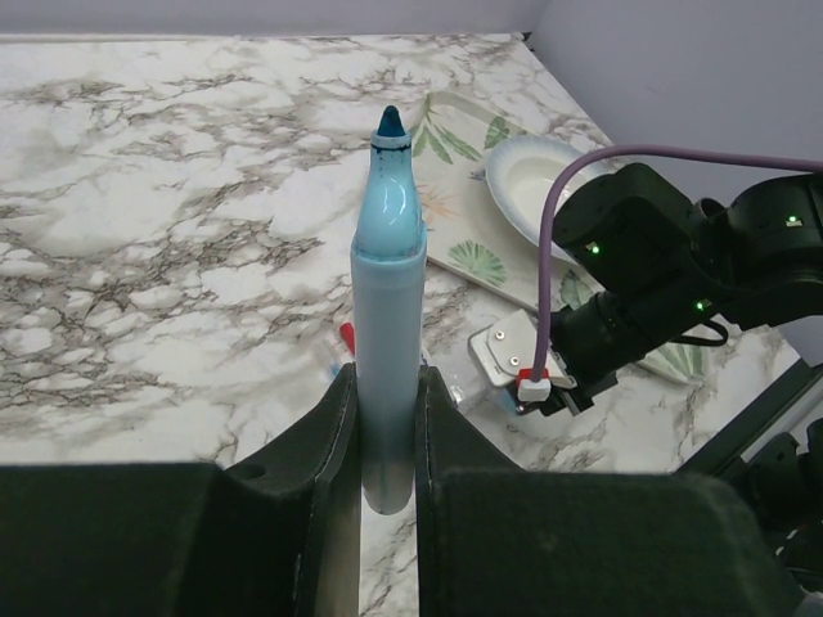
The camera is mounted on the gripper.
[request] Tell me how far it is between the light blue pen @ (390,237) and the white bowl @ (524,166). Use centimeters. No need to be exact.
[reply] 60cm.
